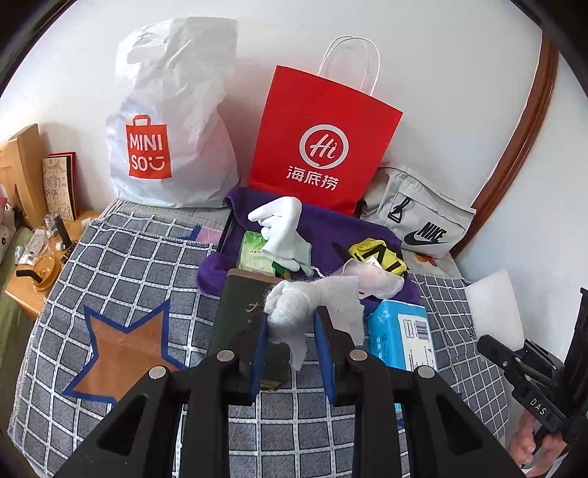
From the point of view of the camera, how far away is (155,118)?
22.0cm

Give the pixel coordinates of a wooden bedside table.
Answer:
(21, 290)

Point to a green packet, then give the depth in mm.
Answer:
[254,254], 311 mm

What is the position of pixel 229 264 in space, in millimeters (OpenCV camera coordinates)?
(-82, 12, 296)

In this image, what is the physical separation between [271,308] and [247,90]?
0.440m

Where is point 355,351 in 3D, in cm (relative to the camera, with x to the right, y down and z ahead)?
(2.5, 3.7, 8.0)

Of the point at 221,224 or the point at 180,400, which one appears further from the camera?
the point at 221,224

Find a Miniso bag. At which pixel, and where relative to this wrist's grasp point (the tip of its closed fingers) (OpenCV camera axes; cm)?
[173,121], offset (-15.4, -21.1, 9.9)

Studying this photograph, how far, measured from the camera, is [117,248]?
274 mm

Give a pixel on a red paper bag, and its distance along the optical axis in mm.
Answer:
(323, 143), 349 mm

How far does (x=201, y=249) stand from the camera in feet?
1.088

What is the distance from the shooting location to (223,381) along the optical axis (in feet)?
0.219

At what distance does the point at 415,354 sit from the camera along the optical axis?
245 mm

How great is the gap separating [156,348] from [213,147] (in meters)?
0.288

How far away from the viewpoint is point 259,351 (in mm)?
87

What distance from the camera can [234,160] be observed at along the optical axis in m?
0.374

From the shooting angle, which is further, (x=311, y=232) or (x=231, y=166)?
(x=311, y=232)

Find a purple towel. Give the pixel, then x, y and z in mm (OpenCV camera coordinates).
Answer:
(331,228), at (82, -55, 449)

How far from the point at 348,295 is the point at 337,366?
7.8cm

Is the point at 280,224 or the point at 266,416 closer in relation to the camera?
the point at 266,416

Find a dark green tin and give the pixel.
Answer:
[243, 322]

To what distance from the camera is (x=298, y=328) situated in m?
0.113

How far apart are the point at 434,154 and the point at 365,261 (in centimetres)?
38.4
